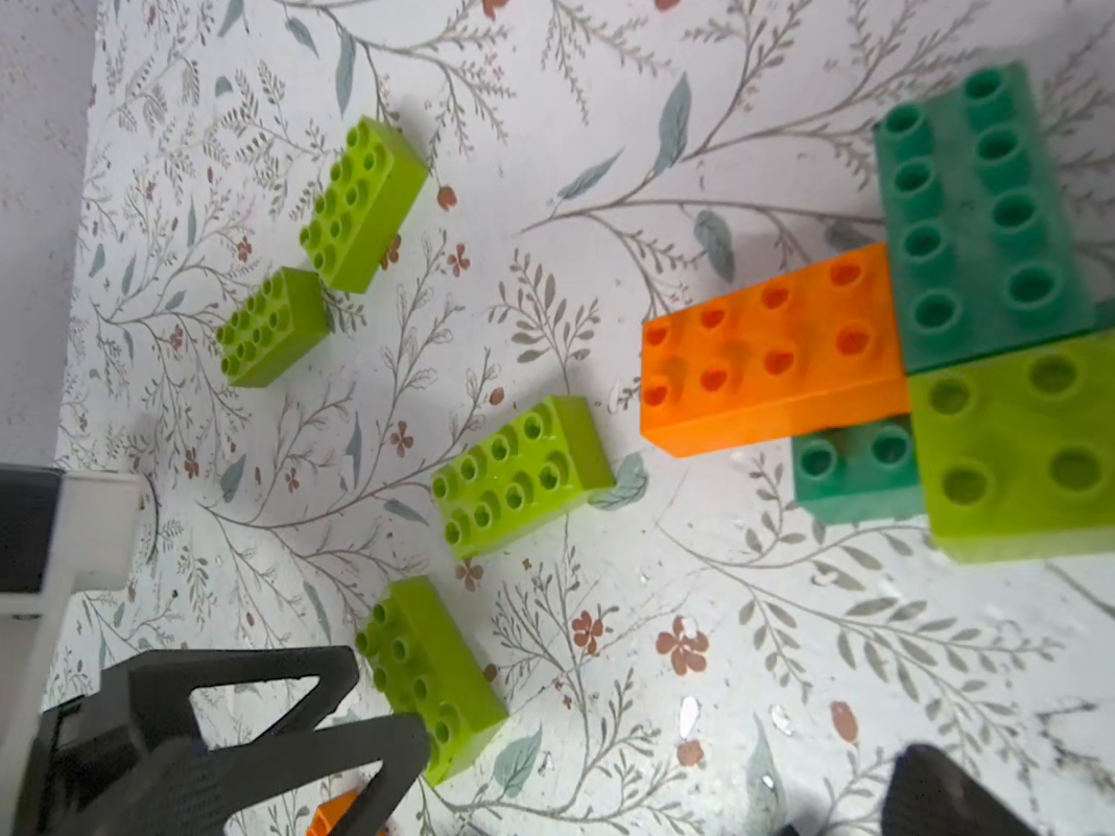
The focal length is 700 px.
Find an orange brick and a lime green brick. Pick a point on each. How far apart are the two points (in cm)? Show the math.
Orange brick: pixel (779, 361), depth ≈ 16.1 cm
Lime green brick: pixel (528, 474), depth ≈ 23.3 cm
Difference across the image ≈ 6.8 cm
Depth difference = 23.3 - 16.1 = 7.2 cm
Total distance = √(difference across the image² + depth difference²) = √(6.8² + 7.2²) = 9.9 cm
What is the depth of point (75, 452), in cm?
54.6
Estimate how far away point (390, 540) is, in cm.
30.4
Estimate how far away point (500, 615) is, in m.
0.26
